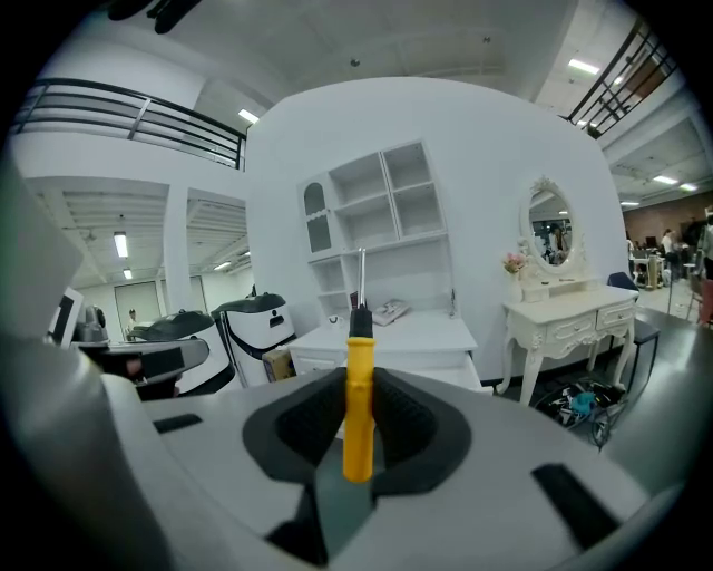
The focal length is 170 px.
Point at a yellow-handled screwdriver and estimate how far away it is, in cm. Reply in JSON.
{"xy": [358, 384], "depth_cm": 10.0}
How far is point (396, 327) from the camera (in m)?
1.00
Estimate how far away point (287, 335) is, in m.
1.45
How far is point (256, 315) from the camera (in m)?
1.19
